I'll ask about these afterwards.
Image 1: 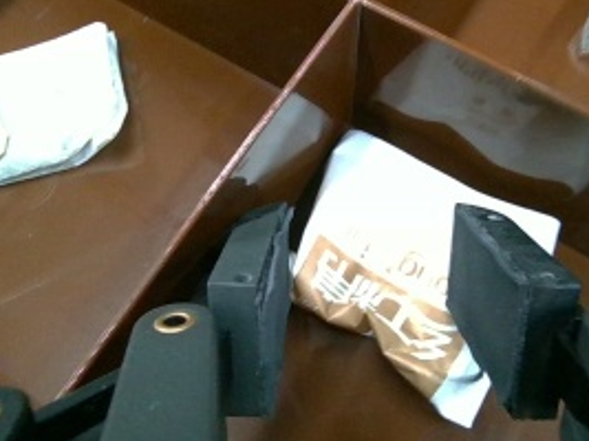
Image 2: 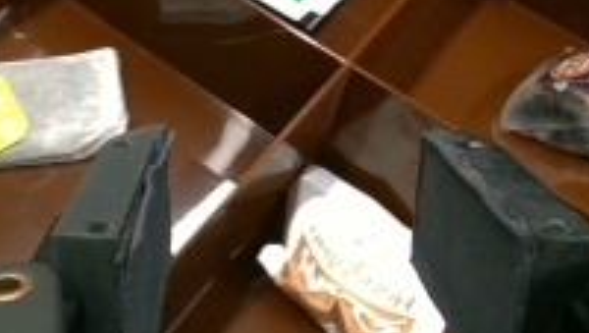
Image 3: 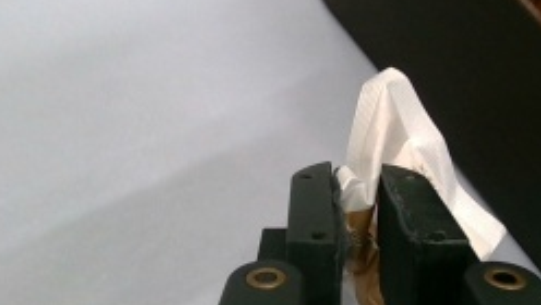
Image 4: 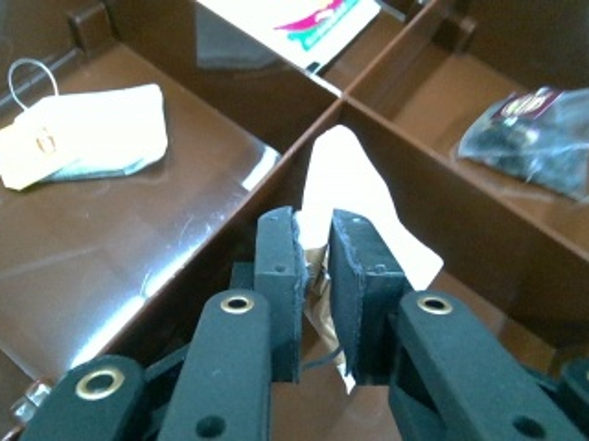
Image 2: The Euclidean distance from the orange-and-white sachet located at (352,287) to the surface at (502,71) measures 11.7 centimetres.
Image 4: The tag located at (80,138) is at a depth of 15.1 centimetres.
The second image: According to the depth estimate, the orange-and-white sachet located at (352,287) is 18.1 centimetres from the camera.
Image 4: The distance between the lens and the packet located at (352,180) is 10.7 centimetres.
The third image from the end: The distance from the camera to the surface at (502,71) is 25.0 centimetres.
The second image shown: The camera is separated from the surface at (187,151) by 20.5 centimetres.
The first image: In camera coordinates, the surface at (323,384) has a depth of 11.5 centimetres.
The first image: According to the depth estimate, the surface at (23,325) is 12.6 centimetres from the camera.
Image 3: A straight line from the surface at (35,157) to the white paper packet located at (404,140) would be 10.7 centimetres long.
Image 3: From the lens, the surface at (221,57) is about 16.9 centimetres away.
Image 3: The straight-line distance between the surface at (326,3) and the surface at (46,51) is 9.8 centimetres.
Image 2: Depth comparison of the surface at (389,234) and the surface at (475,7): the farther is the surface at (475,7).
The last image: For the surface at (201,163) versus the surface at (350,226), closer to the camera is the surface at (350,226).
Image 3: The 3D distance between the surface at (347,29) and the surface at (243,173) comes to 6.9 centimetres.
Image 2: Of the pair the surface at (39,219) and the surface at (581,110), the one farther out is the surface at (581,110).
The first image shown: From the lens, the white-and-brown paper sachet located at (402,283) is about 10.8 centimetres away.
